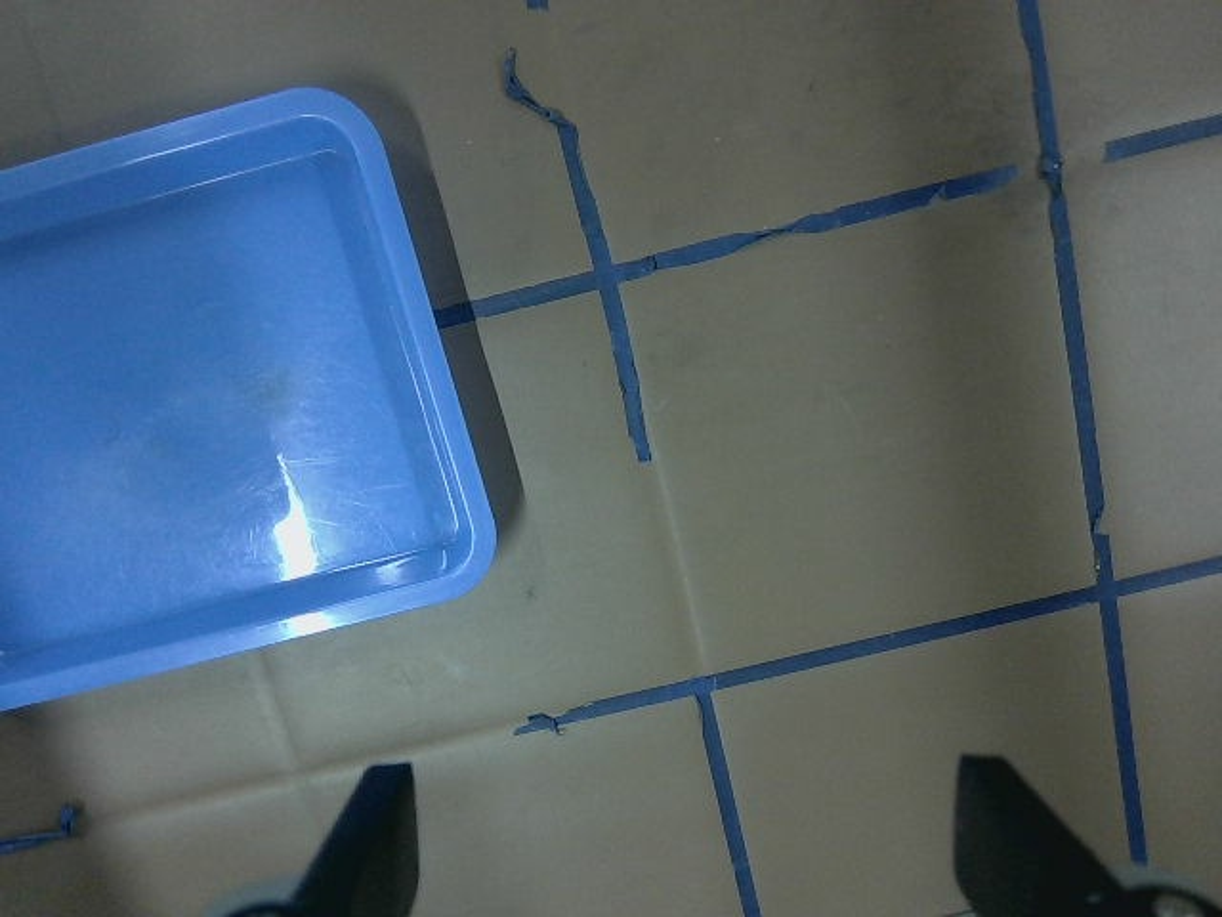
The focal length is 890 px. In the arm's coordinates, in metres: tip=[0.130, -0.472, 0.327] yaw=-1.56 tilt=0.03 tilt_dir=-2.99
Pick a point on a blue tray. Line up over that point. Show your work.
Blue tray: at (239, 469)
Going straight down, the gripper lands at: (635, 476)
Offset right in the image ≈ -0.217 m
Offset up in the image ≈ 0.009 m
Image right, in the arm's axes = (cos(yaw), sin(yaw)) = (cos(-1.56), sin(-1.56)) = (0.011, -1.000)
Image up, in the arm's axes = (-sin(yaw), cos(yaw)) = (1.000, 0.011)
Move = offset right × image right + offset up × image up = -0.217 × (0.011, -1.000) + 0.009 × (1.000, 0.011) = (0.007, 0.217) m
Target = tip + move = (0.130, -0.472) + (0.007, 0.217) = (0.137, -0.255) m
Length of the move = √(0.007² + 0.217²) = 0.217 m
Already lined up (within 0.02 m)? 0.217 ≥ 0.02, so no
